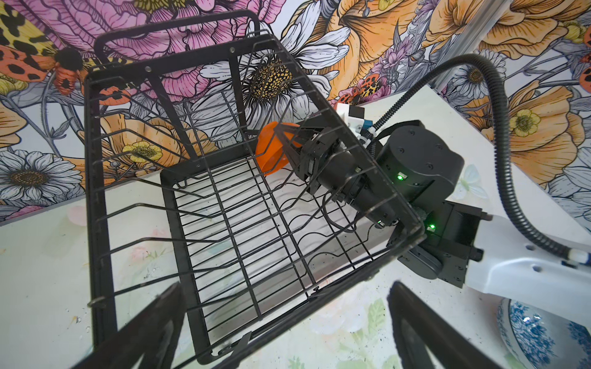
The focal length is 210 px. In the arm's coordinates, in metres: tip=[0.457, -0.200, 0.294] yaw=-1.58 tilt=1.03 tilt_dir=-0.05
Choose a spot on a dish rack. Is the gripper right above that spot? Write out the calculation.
Dish rack: pixel (95, 197)
Where the gripper would land: (276, 313)
Error right in the image ~ -0.130 m
Error up in the image ~ 0.061 m
Image right, in the arm's axes = (cos(yaw), sin(yaw)) = (cos(-1.58), sin(-1.58)) = (-0.009, -1.000)
Image up, in the arm's axes = (-sin(yaw), cos(yaw)) = (1.000, -0.009)
Move = error right * image right + error up * image up = -0.130 * (-0.009, -1.000) + 0.061 * (1.000, -0.009) = (0.062, 0.129) m
Target = tip + move = (0.457, -0.200) + (0.062, 0.129) = (0.519, -0.071) m
Length of the move = sqrt(0.062**2 + 0.129**2) = 0.143 m
Lined up (within 0.02 m)? 0.143 >= 0.02, so no
